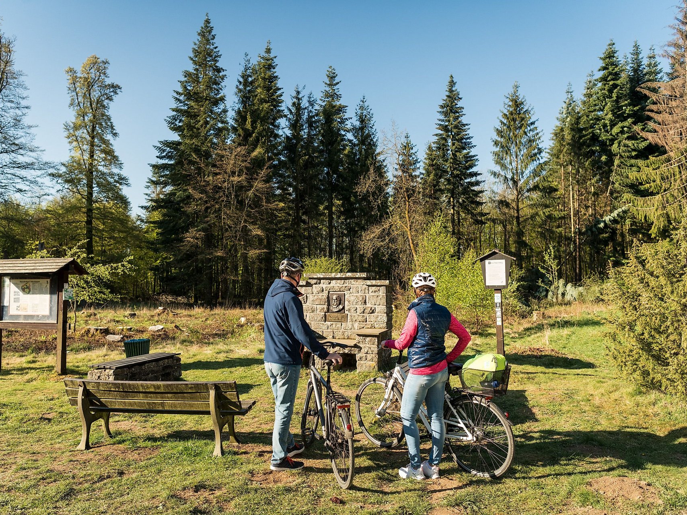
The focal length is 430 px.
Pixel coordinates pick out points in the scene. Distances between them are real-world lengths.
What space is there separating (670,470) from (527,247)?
29.6m

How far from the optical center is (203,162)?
2752 cm

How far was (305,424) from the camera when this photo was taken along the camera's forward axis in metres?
4.69

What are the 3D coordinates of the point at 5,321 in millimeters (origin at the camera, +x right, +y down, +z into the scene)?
(-7663, 1455, 9535)

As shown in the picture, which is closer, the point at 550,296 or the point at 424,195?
the point at 550,296

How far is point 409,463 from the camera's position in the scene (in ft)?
13.8

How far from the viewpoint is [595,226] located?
28.8 metres

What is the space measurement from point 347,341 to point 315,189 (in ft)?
72.8

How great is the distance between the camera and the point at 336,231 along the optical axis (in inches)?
1396

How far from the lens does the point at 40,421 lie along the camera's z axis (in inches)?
239

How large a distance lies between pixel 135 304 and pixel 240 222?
24.8ft

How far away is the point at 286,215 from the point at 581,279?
2186 cm

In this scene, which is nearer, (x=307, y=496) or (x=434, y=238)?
(x=307, y=496)

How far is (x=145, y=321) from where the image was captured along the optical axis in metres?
16.1

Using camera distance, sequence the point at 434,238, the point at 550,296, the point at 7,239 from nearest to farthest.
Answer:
the point at 434,238 → the point at 550,296 → the point at 7,239

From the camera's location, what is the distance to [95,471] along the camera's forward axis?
4.22 metres

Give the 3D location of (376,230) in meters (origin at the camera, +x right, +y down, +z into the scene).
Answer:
(1.87, -1.58, 24.81)

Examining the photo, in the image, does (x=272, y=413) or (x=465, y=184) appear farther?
(x=465, y=184)

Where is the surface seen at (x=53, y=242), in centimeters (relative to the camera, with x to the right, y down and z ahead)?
(-1826, -97, 2655)

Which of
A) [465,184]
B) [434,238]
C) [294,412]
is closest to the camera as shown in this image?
[294,412]

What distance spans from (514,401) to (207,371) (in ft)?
21.2

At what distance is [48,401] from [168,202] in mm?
22910

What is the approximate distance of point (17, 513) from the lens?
11.1 feet
